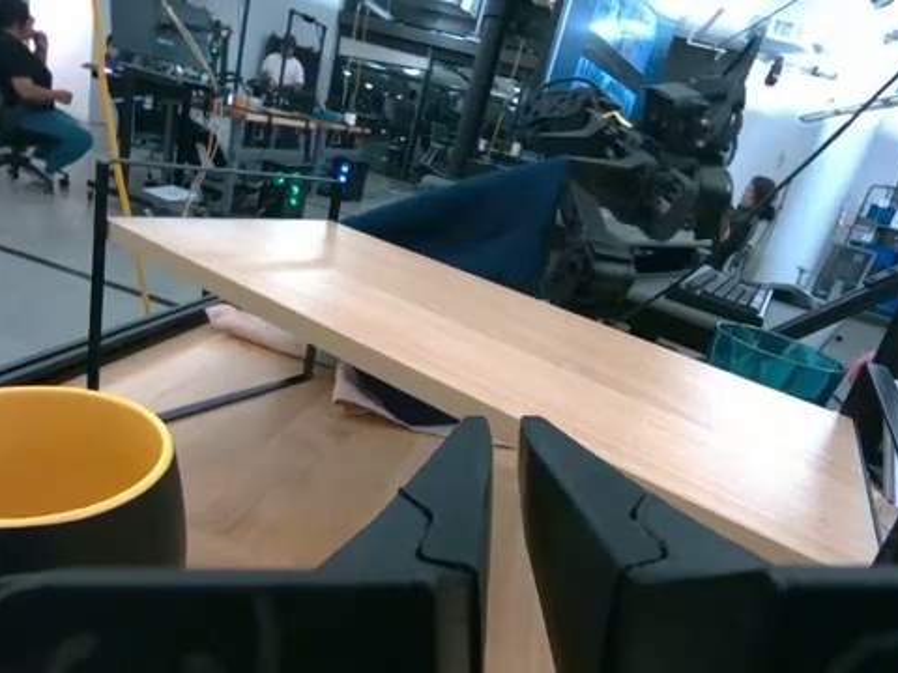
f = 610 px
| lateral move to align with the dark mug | left 7.0 in |
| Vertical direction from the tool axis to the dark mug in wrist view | down |
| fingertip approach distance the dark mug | 4.0 in |
